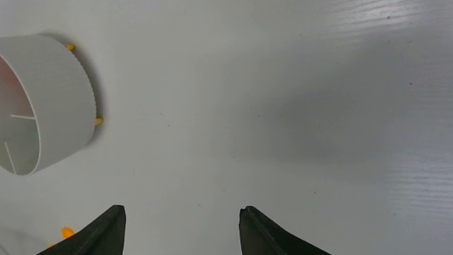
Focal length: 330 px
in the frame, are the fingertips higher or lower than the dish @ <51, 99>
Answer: Lower.
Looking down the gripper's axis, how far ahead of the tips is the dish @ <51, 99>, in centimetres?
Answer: 17.9 cm.
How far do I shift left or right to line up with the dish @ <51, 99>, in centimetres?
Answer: Left: 12.9 cm.
